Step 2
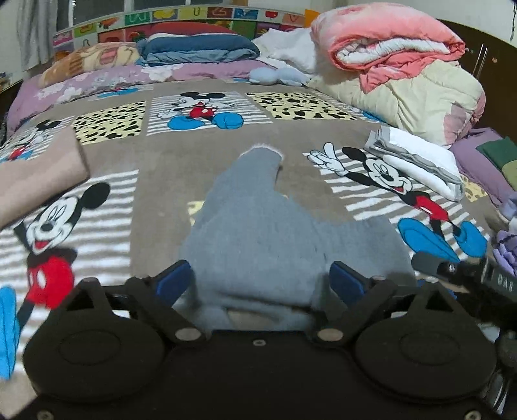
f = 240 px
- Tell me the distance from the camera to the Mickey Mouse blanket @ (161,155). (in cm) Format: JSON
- {"value_cm": 41.1}
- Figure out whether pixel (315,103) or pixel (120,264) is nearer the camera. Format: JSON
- {"value": "pixel (120,264)"}
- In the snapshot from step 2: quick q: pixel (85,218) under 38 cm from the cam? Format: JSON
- {"value": true}
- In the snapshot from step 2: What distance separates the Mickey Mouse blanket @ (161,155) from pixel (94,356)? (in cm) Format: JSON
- {"value_cm": 41.6}
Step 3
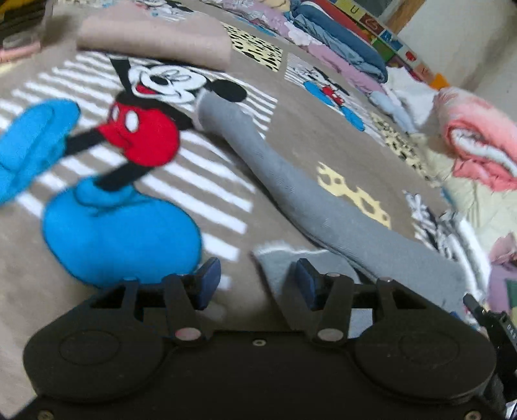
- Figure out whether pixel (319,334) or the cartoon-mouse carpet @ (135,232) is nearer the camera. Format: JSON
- {"value": "pixel (319,334)"}
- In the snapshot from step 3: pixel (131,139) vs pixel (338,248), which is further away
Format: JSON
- {"value": "pixel (338,248)"}
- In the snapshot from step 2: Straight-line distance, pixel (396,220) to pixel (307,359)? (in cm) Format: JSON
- {"value_cm": 34.4}
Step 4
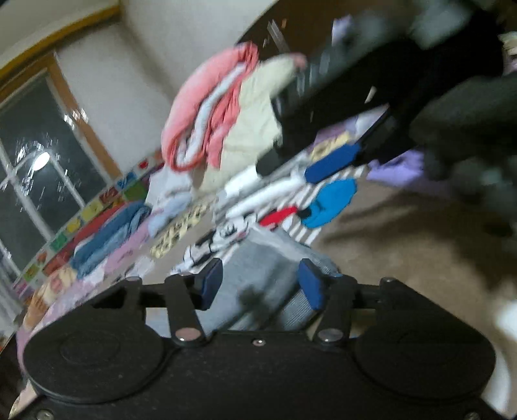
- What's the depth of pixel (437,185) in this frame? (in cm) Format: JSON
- {"value_cm": 19.2}
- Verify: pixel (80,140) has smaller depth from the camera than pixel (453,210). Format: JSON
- {"value": false}
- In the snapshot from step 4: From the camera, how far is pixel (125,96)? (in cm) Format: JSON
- {"value_cm": 157.3}
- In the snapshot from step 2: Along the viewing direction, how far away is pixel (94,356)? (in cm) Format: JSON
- {"value_cm": 4.3}
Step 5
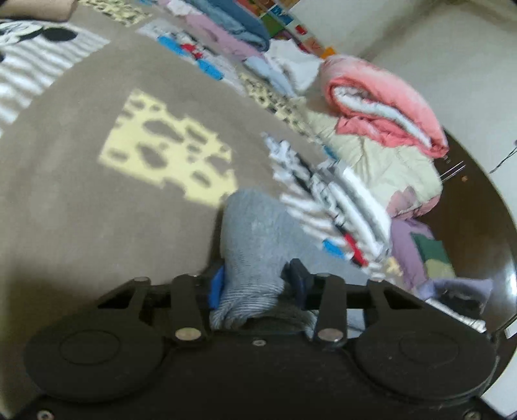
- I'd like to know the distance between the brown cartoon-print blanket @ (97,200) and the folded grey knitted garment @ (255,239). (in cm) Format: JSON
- {"value_cm": 11.0}
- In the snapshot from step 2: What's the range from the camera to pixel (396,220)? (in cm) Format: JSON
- {"value_cm": 33.0}
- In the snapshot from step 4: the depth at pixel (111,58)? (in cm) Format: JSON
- {"value_cm": 146.7}
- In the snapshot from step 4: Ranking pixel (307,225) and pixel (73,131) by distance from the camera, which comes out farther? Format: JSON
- {"value": "pixel (73,131)"}
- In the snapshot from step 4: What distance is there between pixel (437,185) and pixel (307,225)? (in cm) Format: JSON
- {"value_cm": 16.7}
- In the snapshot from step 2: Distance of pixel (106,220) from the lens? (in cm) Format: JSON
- {"value_cm": 27.8}
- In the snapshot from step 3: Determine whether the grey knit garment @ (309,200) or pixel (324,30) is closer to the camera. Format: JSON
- {"value": "grey knit garment @ (309,200)"}
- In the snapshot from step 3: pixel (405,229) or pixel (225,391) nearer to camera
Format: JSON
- {"value": "pixel (225,391)"}
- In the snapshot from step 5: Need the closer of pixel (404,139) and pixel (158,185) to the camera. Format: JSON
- {"value": "pixel (158,185)"}
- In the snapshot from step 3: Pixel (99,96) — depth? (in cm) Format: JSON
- {"value_cm": 19.0}
